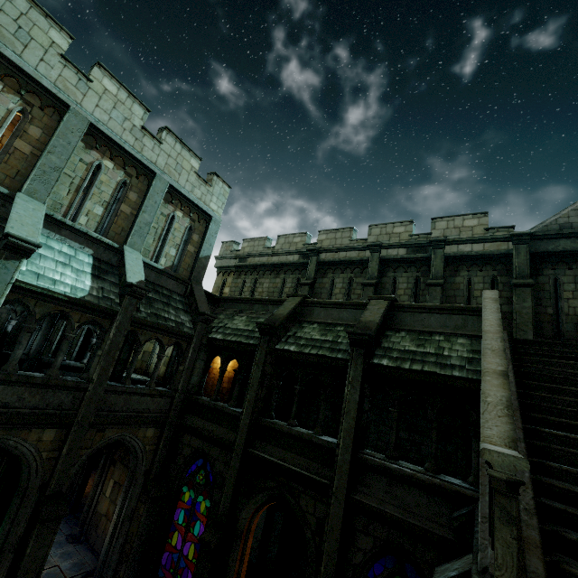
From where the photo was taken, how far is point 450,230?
13031 mm

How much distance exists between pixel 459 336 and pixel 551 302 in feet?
16.0

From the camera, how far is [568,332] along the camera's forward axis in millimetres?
9883

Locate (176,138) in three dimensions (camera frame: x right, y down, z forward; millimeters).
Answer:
(-4903, -6557, 12602)

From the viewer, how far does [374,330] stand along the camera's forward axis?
865 cm

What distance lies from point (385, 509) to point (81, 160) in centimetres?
1371

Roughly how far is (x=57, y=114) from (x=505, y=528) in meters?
13.8

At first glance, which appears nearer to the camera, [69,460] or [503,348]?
[503,348]

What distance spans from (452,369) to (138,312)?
992 centimetres

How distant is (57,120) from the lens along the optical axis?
9258 mm

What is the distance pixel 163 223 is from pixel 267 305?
225 inches

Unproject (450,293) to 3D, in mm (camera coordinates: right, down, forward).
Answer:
(6855, 173, 12289)

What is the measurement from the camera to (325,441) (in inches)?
328

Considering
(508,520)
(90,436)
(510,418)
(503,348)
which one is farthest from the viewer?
(90,436)

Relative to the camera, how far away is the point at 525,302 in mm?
10344

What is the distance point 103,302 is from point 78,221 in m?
3.04

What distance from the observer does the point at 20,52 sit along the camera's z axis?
834 cm

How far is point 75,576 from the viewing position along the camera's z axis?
9562mm

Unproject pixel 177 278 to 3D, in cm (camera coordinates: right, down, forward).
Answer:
(-494, -46, 1281)

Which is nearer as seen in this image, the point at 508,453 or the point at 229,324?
the point at 508,453

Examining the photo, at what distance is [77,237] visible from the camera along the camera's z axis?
31.9ft

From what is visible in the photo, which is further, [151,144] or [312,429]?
[312,429]

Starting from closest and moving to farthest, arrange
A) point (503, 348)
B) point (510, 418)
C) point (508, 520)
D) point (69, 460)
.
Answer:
point (508, 520) → point (510, 418) → point (503, 348) → point (69, 460)
